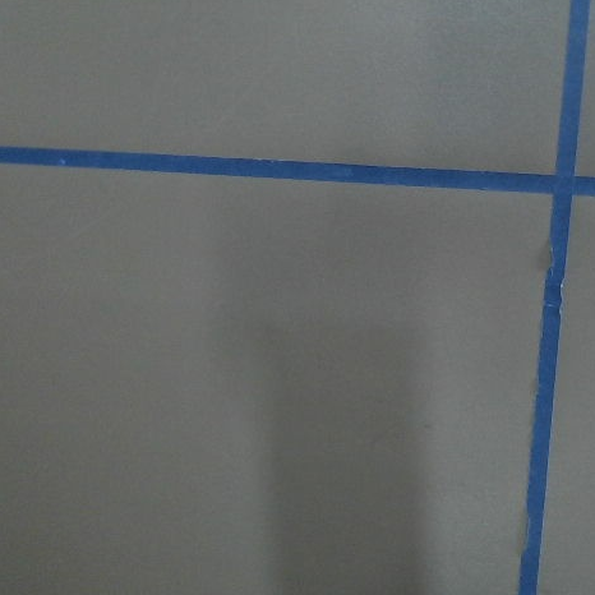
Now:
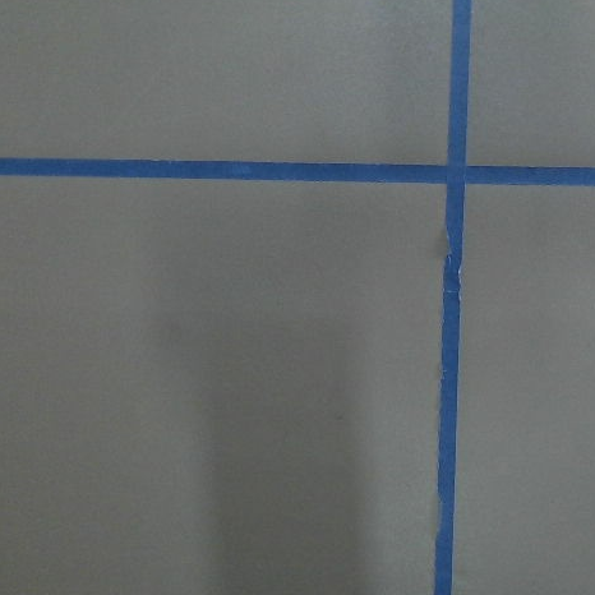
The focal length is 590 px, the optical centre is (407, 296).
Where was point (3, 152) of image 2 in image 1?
[108, 146]
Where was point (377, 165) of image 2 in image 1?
[481, 172]
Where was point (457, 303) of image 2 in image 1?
[557, 317]
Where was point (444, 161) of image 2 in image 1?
[552, 171]
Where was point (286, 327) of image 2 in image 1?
[380, 333]
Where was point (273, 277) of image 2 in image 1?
[370, 282]
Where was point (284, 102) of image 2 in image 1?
[389, 105]
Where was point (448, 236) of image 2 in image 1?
[552, 249]
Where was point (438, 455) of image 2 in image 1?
[529, 472]
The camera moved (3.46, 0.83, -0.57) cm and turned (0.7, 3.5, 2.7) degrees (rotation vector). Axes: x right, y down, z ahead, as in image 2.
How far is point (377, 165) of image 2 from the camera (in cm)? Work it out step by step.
Match in image 1: (481, 172)
Lens distortion: small
With the camera's turn undone = (481, 172) rotated by (-0.7, -3.5, -2.7) degrees = (439, 178)
Parallax in x = 439 − 377 = 62 px
Pixels from centre = 439 − 407 = 32 px
Depth = (focal length × move right − pixels from centre × move ahead) ÷ parallax = (590 × 3.46 − 32 × (-0.57)) ÷ 62 = (2041.4 − (-18.24)) ÷ 62 = 2059.64 ÷ 62 = 33.2 cm
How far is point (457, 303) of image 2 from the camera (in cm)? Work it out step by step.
Match in image 1: (557, 317)
Lens distortion: small
With the camera's turn undone = (557, 317) rotated by (-0.7, -3.5, -2.7) degrees = (520, 318)
Parallax in x = 520 − 457 = 63 px
Pixels from centre = 520 − 407 = 113 px
Depth = (focal length × move right − pixels from centre × move ahead) ÷ parallax = (590 × 3.46 − 113 × (-0.57)) ÷ 63 = (2041.4 − (-64.41)) ÷ 63 = 2105.81 ÷ 63 = 33.4 cm
